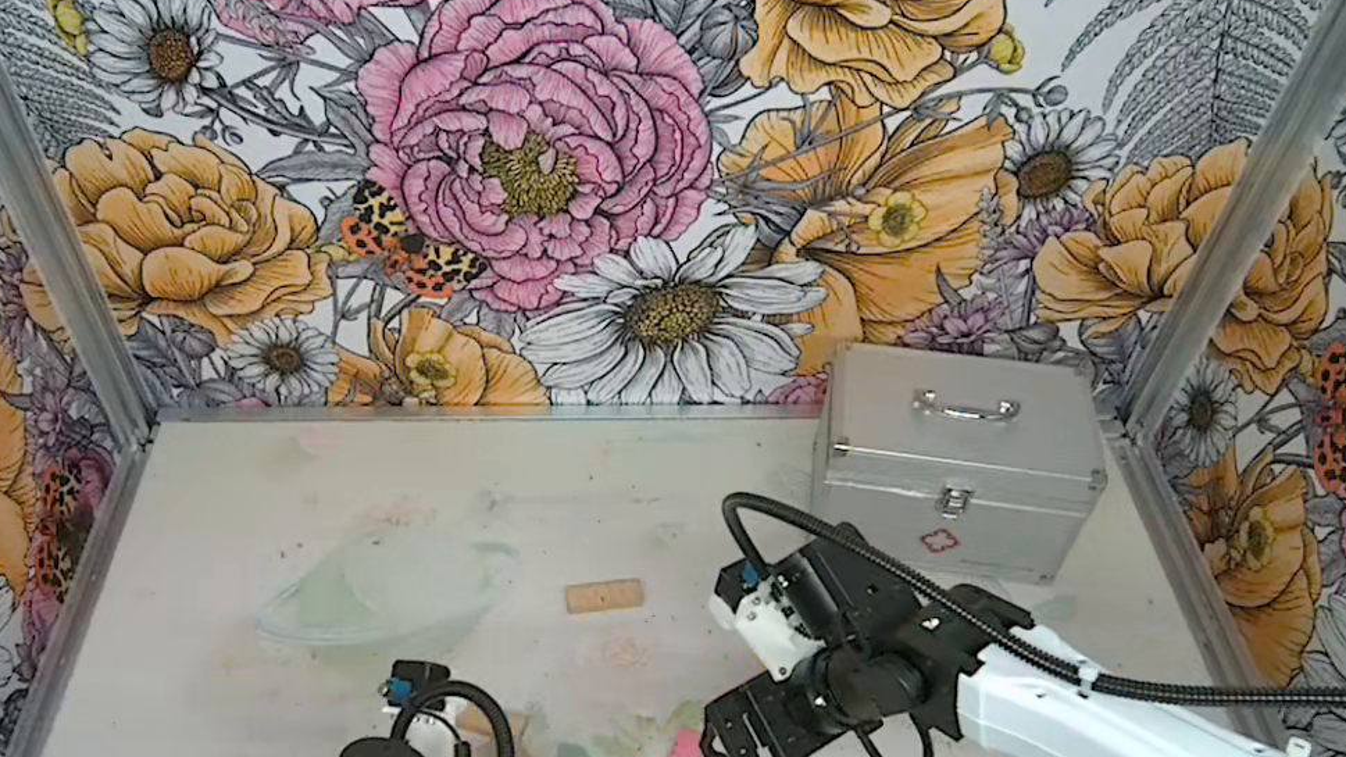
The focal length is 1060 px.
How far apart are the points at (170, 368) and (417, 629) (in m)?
0.47
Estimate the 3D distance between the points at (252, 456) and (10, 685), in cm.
35.4
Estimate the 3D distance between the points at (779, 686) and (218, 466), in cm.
74.9
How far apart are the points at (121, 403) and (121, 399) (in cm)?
0.6
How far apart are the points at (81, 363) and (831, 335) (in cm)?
83.4
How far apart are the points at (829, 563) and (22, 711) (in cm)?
82.5
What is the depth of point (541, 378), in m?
1.25
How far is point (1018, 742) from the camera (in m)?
0.57
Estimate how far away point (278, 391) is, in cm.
125.9
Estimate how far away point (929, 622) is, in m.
0.62
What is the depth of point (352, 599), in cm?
106.5
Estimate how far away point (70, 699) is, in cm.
100.3
